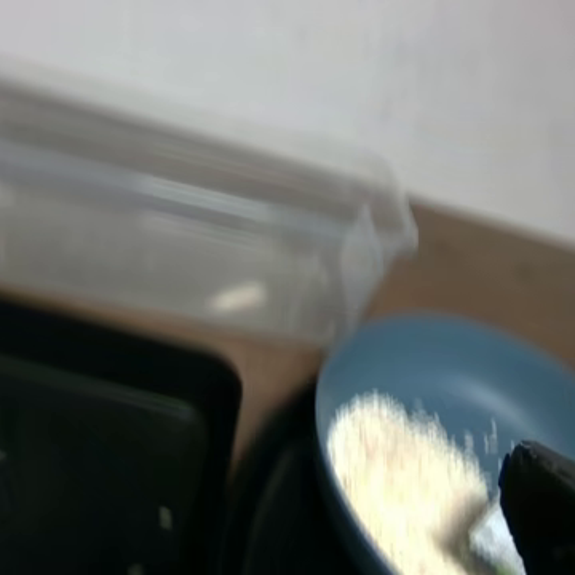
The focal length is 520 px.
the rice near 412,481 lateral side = right
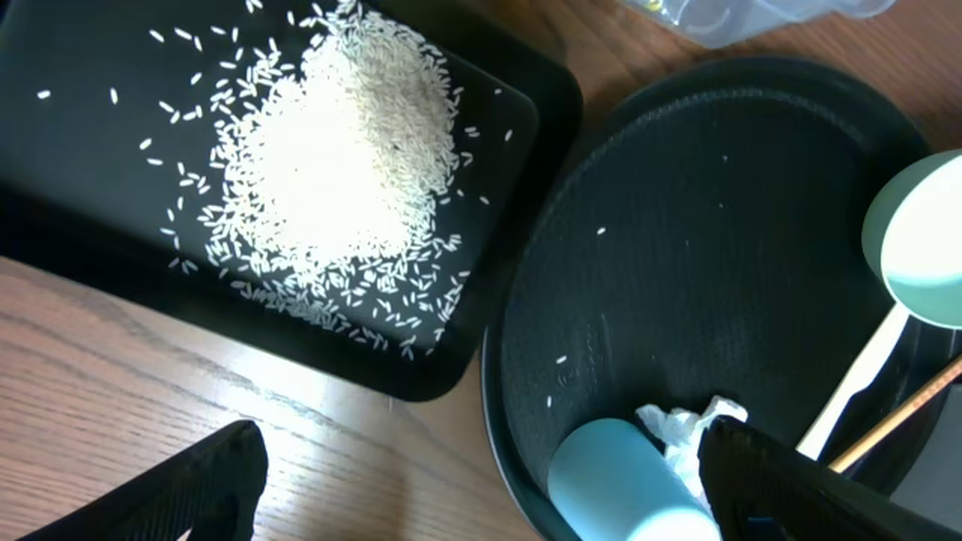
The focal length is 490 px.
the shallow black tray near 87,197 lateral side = left
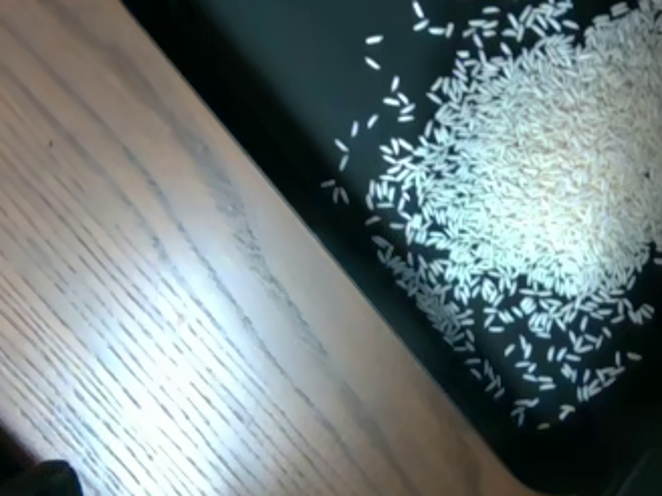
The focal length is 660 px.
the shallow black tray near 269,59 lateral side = left
